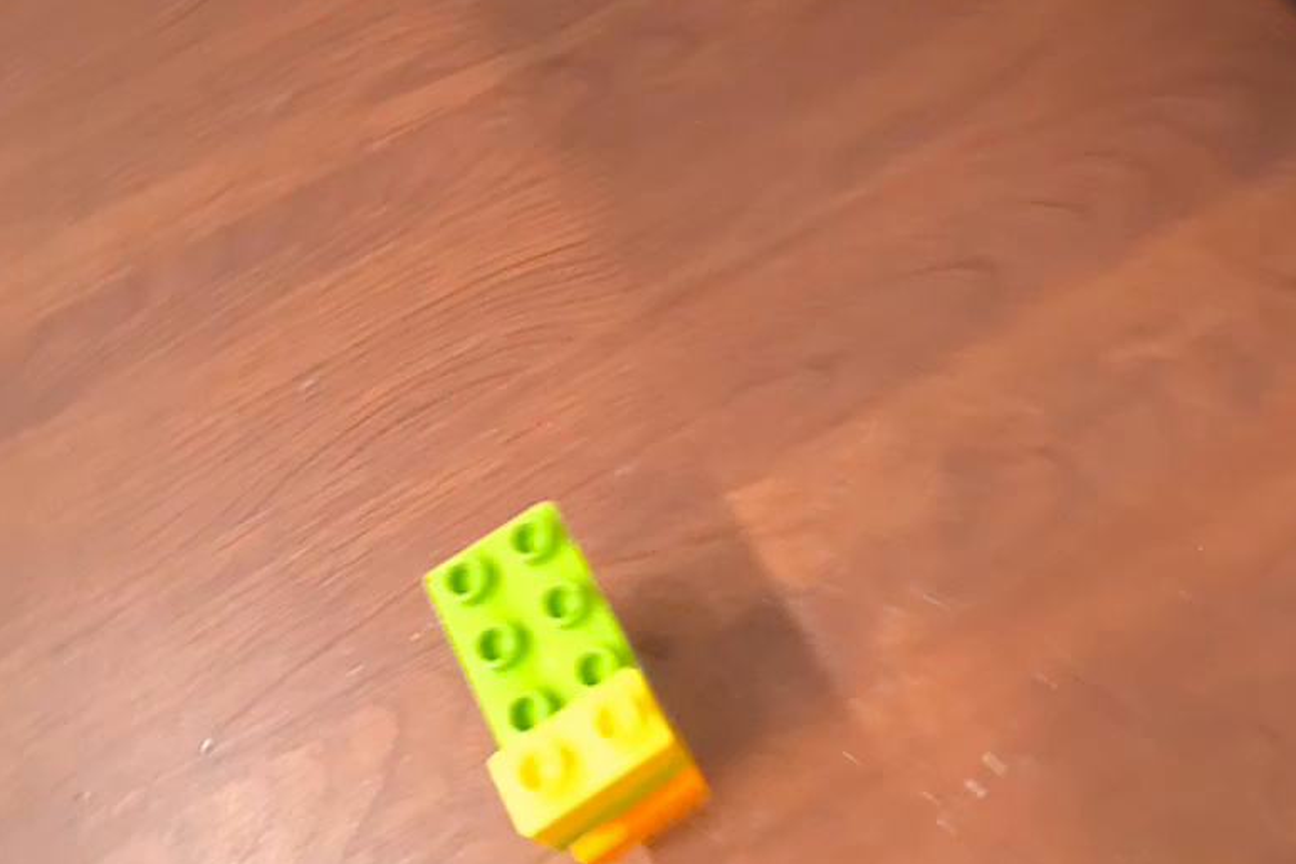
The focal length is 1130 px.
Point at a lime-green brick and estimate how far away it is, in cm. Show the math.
Location: (533, 636)
Opposite edges: (458, 657), (597, 586)
Span in the image = sqrt((597 - 458)^2 + (657 - 586)^2) = 156 px
Real span: about 3.2 cm
Distance = focal length * real span / span in the image = 1130 * 3.2 / 156 = 23.2 cm
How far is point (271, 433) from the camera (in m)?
0.34
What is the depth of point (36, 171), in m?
0.40
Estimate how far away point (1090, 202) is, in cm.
35.4
